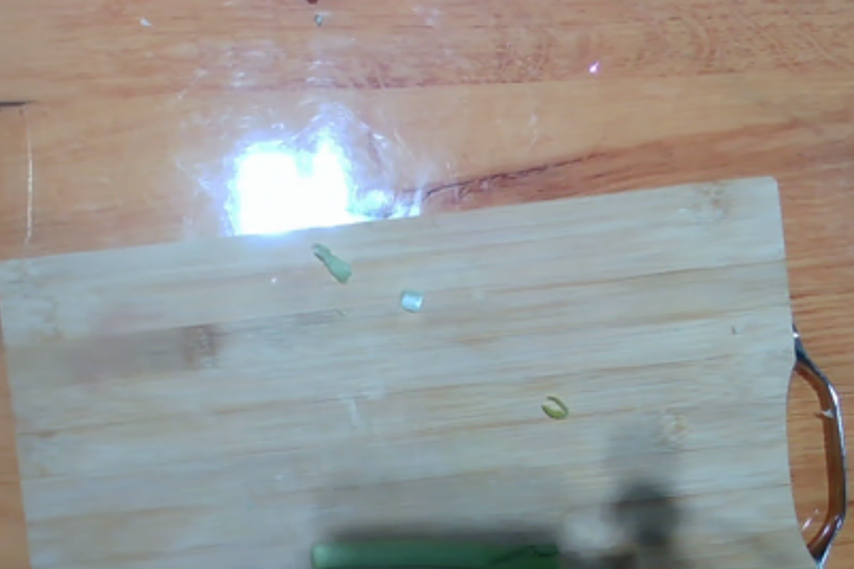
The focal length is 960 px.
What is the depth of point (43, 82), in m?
0.424
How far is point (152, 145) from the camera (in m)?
0.424
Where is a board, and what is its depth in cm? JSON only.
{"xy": [263, 416], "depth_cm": 41.0}
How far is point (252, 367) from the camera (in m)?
0.409
